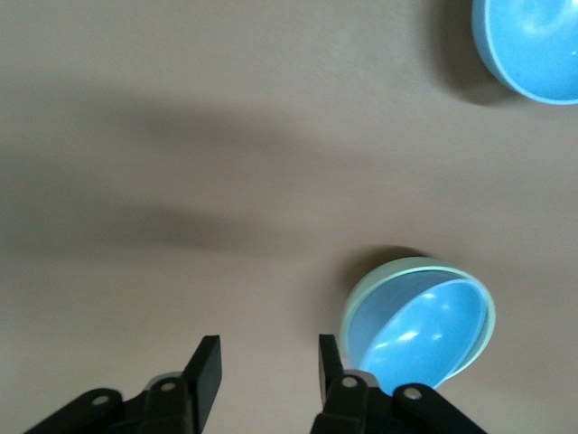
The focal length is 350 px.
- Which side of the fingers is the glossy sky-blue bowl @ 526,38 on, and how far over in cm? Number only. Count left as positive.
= -19
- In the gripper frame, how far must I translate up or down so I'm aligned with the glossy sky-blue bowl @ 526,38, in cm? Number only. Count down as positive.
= -19
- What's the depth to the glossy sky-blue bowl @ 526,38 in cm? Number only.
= 26
